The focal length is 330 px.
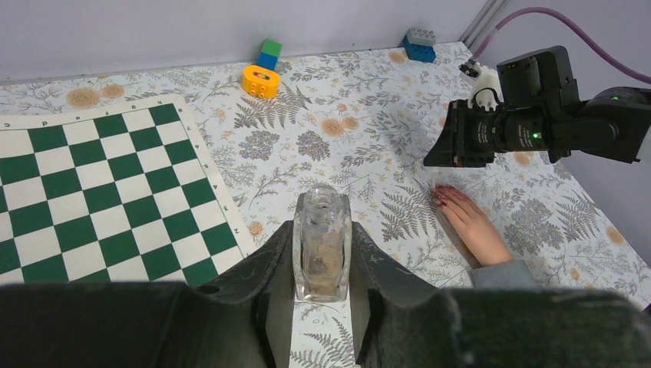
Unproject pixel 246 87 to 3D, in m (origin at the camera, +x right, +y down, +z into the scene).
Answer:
(-0.139, -0.174, 0.570)

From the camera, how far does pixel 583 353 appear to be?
0.030 metres

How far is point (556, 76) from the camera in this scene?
364mm

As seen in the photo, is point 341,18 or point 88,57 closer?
point 88,57

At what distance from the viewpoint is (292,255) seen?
0.379 feet

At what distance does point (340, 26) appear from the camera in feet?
2.180

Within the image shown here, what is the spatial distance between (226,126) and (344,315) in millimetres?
340

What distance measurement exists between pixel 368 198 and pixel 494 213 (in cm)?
25.0

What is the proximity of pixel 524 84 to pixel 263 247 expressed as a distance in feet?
1.315

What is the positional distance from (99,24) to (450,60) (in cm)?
72.5

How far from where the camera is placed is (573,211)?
2.198ft

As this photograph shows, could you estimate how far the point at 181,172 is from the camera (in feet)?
1.537

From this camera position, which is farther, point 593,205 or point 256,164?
point 593,205

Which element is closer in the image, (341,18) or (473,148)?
(473,148)

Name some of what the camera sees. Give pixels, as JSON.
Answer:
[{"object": "uncapped clear glass bottle", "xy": [323, 252]}]

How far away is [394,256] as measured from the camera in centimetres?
50.1

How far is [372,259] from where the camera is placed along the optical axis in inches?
3.82

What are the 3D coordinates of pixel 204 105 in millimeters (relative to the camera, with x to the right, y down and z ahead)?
(-200, -134, 537)
